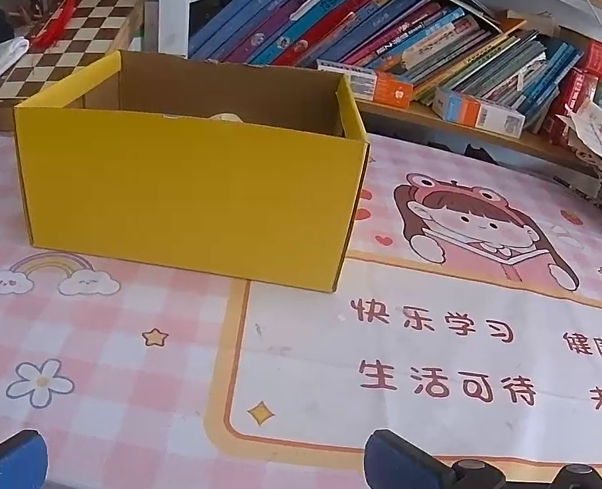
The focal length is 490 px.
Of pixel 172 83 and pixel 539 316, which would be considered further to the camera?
pixel 172 83

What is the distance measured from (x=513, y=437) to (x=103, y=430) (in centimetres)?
24.8

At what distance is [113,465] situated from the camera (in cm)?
21.4

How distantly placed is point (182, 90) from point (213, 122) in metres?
0.22

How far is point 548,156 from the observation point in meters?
0.74

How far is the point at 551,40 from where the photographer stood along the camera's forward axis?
0.73m

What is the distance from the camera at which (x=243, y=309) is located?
0.33 meters

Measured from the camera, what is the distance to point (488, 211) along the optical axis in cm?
56.2

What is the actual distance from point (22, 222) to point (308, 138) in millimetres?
257

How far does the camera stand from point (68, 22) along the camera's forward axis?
0.62 m

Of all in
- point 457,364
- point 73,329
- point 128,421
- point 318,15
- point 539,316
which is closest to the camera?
point 128,421

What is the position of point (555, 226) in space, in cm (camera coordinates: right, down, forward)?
(32.8, -3.3, 57.6)

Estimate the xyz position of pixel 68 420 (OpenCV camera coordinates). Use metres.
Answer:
(-0.121, 0.092, 0.229)

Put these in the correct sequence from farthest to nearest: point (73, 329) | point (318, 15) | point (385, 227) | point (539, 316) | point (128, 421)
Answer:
1. point (318, 15)
2. point (385, 227)
3. point (539, 316)
4. point (73, 329)
5. point (128, 421)

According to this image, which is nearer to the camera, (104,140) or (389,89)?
(104,140)

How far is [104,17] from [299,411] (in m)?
0.62

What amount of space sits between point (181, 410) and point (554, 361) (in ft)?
0.94

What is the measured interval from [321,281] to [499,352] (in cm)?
14.6

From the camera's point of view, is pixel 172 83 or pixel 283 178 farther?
pixel 172 83

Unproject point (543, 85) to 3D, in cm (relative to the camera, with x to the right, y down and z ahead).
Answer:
(42.2, -27.8, 74.6)

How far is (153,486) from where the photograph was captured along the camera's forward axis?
0.685 feet

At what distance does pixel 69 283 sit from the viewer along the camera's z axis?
322 mm

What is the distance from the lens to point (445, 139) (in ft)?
2.67
